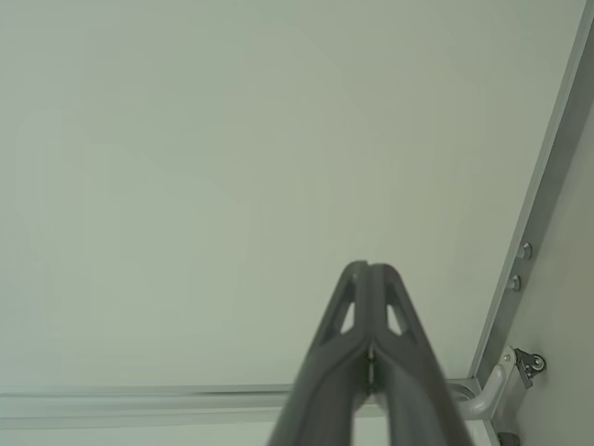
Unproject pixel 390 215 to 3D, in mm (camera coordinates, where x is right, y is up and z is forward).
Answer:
(176, 14, 830)

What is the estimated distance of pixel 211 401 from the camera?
1015 mm

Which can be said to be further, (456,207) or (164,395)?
(164,395)

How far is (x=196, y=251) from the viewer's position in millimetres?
881

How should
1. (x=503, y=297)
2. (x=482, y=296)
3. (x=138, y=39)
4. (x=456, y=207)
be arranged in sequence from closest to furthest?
(x=138, y=39), (x=456, y=207), (x=482, y=296), (x=503, y=297)

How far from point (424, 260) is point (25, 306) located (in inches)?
31.79

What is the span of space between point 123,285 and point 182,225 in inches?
7.58

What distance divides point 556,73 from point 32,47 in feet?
2.63

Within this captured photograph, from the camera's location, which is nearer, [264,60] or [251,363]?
[264,60]

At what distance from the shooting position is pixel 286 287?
36.34 inches

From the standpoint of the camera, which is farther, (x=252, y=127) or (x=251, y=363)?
(x=251, y=363)

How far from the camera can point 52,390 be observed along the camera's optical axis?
108.0 cm

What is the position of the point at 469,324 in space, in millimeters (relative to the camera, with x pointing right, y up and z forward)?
(388, -230, 968)

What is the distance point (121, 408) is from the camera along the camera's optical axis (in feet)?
3.25

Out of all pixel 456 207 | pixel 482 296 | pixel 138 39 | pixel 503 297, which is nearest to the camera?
pixel 138 39

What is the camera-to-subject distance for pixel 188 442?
2.990ft

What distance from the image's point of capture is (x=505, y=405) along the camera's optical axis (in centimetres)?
100.0

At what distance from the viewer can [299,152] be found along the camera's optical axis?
2.539 feet

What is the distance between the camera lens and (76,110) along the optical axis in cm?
75.0

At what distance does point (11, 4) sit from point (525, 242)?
3.266 feet

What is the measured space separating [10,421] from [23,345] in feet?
0.50

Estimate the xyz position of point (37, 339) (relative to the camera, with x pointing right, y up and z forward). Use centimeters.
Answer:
(-54.6, -24.7, 100.3)

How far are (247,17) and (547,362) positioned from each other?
827 millimetres
